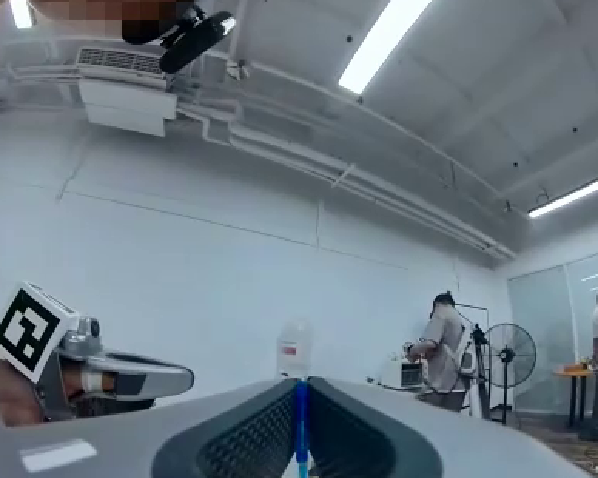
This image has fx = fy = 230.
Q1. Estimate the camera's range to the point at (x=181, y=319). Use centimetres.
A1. About 174 cm.

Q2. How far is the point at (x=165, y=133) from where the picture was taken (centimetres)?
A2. About 229 cm.

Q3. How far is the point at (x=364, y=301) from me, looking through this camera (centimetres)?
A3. About 241 cm.

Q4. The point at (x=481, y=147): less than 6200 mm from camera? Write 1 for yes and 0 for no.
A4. 1

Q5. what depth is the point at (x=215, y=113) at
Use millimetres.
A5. About 1918 mm.

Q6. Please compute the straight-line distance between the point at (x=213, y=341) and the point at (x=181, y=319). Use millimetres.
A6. About 323 mm.

